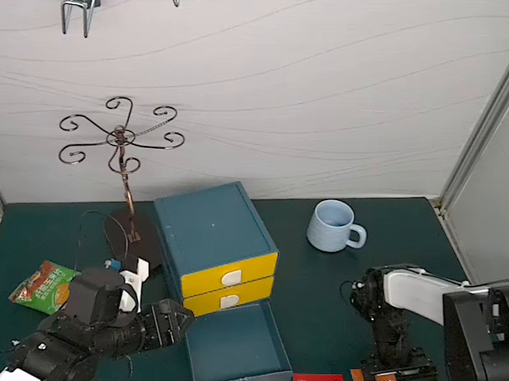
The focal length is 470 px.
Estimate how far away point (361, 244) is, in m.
1.113
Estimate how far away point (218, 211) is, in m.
0.917
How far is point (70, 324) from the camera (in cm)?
58.3
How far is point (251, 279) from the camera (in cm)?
87.9
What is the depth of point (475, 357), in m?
0.537
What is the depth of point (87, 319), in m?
0.573
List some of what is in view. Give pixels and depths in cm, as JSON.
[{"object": "teal drawer cabinet", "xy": [220, 253], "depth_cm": 85.1}, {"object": "teal bottom drawer", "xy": [231, 352], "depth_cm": 95.8}]
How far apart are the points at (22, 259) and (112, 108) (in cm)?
41.8
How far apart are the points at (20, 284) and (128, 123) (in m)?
0.427
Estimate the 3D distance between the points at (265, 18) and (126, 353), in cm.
67.1
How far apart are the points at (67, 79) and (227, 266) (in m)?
0.542
